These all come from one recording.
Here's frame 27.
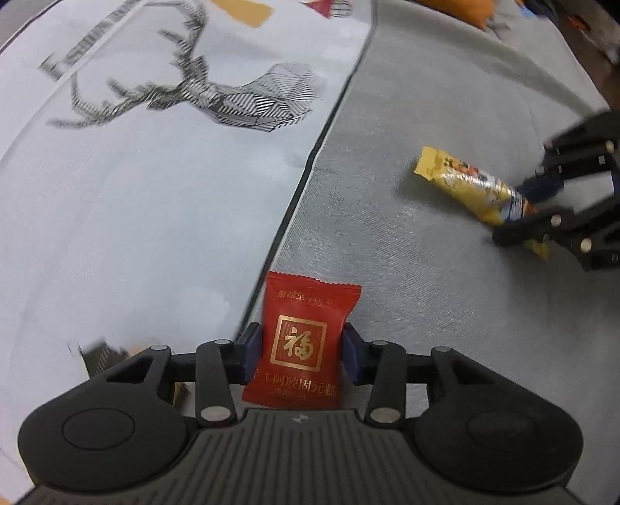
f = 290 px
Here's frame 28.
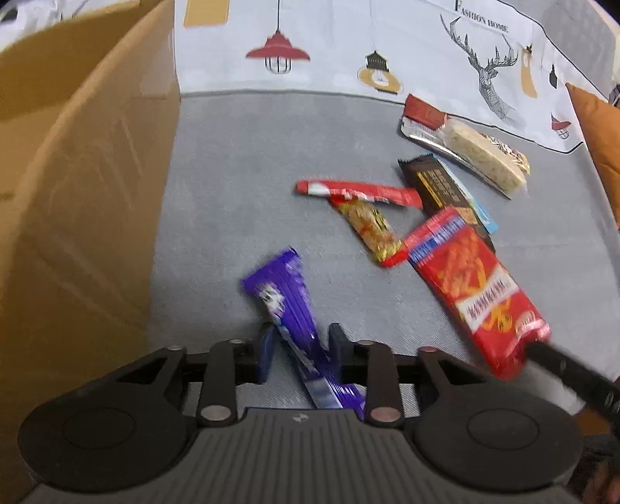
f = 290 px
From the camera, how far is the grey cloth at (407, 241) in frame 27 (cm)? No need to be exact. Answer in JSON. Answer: {"value_cm": 17}
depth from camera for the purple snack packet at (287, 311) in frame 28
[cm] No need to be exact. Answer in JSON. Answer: {"value_cm": 15}
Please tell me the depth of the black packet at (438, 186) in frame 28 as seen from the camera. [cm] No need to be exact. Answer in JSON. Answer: {"value_cm": 24}
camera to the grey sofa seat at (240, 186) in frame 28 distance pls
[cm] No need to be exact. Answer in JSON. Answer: {"value_cm": 22}
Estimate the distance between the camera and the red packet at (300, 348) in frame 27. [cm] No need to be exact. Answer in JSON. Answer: {"value_cm": 14}
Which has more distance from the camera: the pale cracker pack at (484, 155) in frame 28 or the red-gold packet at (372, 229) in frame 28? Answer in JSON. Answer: {"value": "pale cracker pack"}
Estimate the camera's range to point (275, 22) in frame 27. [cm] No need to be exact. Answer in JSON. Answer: {"value_cm": 26}
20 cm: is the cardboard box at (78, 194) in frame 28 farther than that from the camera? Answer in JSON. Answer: {"value": false}
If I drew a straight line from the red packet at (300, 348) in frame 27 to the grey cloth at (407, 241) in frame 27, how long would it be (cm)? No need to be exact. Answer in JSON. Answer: {"value_cm": 9}
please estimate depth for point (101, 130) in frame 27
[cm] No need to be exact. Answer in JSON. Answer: {"value_cm": 16}
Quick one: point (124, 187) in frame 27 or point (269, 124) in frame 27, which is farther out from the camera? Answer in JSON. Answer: {"value": "point (269, 124) in frame 27"}
